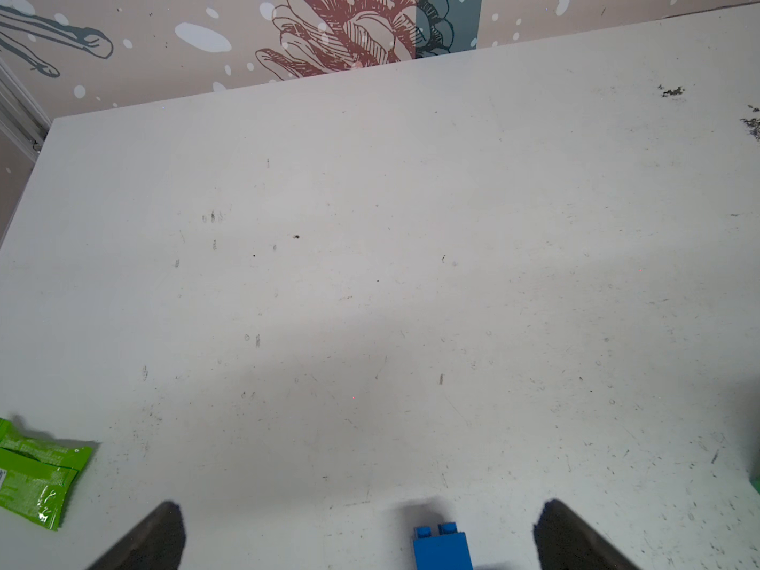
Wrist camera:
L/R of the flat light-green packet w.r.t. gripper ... Left
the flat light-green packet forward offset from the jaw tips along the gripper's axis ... 12.1 centimetres
